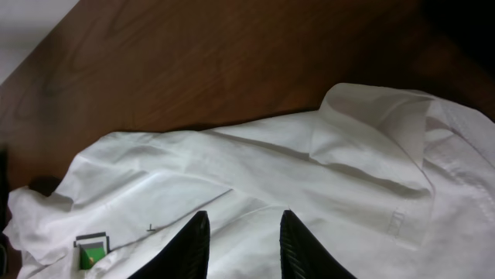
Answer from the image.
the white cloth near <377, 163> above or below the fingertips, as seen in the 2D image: above
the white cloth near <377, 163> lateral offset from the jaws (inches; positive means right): 3.6
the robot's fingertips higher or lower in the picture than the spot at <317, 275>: higher
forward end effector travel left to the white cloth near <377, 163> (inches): 3.2
